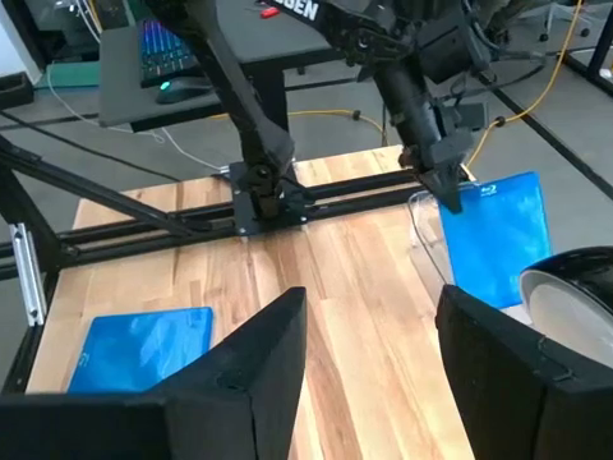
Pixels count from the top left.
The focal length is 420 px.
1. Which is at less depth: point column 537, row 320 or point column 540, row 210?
point column 537, row 320
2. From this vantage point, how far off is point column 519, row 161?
2216 millimeters
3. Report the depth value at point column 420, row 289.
625 millimeters
